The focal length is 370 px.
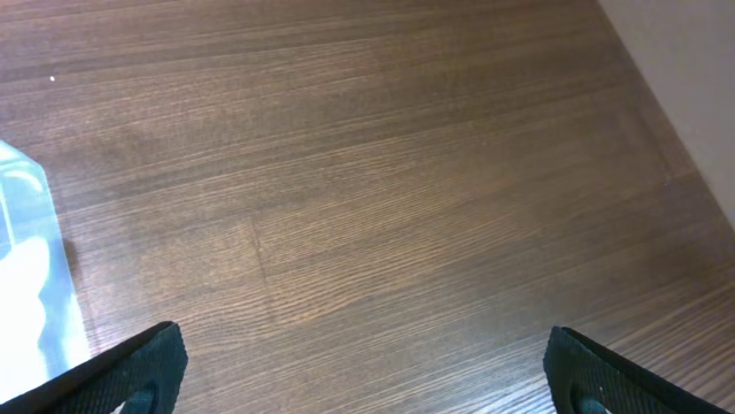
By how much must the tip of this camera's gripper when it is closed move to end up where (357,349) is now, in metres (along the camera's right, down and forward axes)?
(-0.005, 0.086, 0.219)

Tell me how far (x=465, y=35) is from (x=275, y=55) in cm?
21.8

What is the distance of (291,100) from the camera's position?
0.367 metres

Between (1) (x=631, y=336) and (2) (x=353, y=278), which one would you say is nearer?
(2) (x=353, y=278)

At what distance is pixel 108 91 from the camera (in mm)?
339

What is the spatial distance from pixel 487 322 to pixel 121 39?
437mm

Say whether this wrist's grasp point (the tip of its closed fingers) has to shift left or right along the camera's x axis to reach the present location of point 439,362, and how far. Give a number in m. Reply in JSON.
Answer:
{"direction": "right", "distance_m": 0.065}

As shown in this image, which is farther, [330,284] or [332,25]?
[332,25]

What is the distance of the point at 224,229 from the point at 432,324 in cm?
20.0

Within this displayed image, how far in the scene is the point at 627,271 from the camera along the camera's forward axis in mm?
376

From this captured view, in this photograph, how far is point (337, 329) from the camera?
0.315 metres

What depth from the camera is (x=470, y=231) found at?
360mm

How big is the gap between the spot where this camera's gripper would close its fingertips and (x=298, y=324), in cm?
23.2

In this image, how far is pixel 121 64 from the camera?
1.143ft

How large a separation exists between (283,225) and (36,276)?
0.192 m

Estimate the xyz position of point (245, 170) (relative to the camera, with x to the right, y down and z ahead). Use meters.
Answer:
(-0.109, -0.032, 0.340)

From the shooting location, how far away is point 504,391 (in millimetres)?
323

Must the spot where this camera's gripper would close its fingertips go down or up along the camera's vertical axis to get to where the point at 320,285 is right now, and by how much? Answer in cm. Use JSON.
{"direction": "down", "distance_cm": 3.4}

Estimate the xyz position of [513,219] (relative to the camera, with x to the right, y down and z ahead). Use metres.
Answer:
(0.150, 0.013, 0.371)

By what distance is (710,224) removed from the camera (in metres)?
0.409

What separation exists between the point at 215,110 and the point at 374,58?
173 millimetres

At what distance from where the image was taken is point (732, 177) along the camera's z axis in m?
0.410

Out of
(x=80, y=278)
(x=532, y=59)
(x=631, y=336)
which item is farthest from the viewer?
(x=532, y=59)

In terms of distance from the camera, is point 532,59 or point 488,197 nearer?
point 488,197

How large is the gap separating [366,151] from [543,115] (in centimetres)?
20.8

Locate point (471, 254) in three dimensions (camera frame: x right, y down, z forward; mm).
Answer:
(102, 47, 353)

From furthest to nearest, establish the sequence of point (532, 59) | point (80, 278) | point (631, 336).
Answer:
point (532, 59) → point (631, 336) → point (80, 278)
